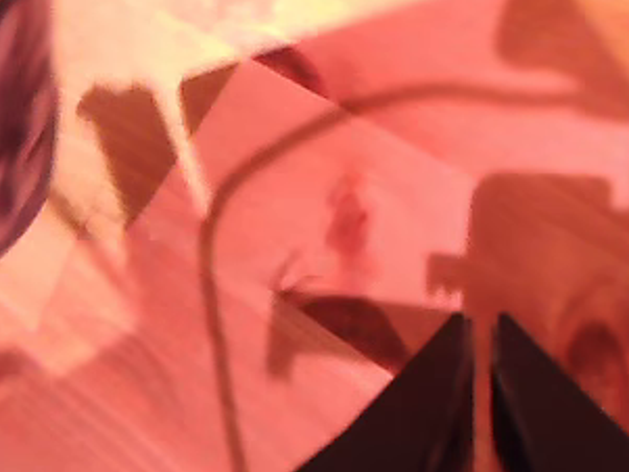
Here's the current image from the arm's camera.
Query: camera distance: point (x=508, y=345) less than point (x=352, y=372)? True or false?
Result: true
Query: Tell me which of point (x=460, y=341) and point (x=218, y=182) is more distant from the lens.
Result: That's point (x=218, y=182).
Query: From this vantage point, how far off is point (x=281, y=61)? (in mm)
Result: It's 235 mm away.
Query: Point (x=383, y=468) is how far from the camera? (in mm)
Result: Estimated at 91 mm.
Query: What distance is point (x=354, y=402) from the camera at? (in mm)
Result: Depth: 221 mm.
